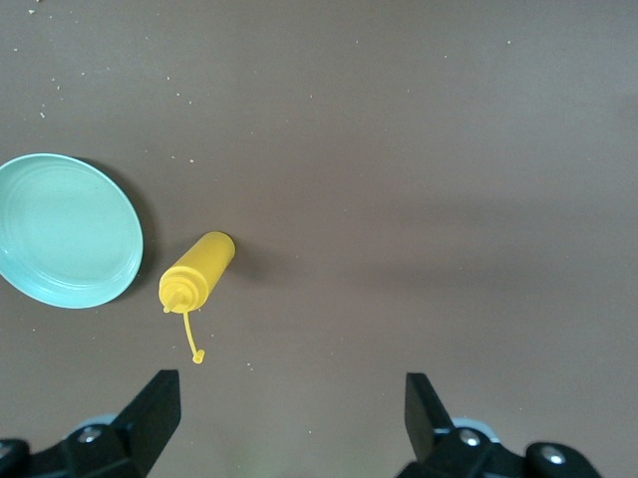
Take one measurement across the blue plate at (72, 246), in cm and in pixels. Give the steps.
Real size ≈ 19.6 cm
Edge pixels: (71, 158), (71, 308)
Size in pixels = 308 − 158 = 150 px
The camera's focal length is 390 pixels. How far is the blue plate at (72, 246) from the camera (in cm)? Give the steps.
Distance from the camera = focal length × real size / size in pixels = 390 × 19.6 / 150 = 51.0 cm
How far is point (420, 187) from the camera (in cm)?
48.2
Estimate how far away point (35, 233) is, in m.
0.490
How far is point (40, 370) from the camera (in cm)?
55.6
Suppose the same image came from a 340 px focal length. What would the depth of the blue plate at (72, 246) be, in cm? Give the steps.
Distance from the camera = focal length × real size / size in pixels = 340 × 19.6 / 150 = 44.4 cm
